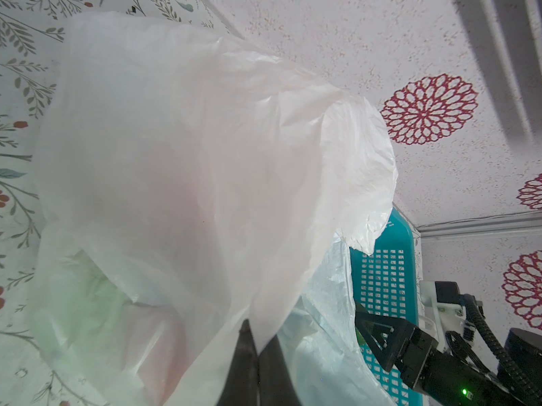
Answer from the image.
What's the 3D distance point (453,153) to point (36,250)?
approximately 0.756 m
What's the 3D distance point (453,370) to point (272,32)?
approximately 0.547 m
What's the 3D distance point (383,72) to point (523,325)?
approximately 0.689 m
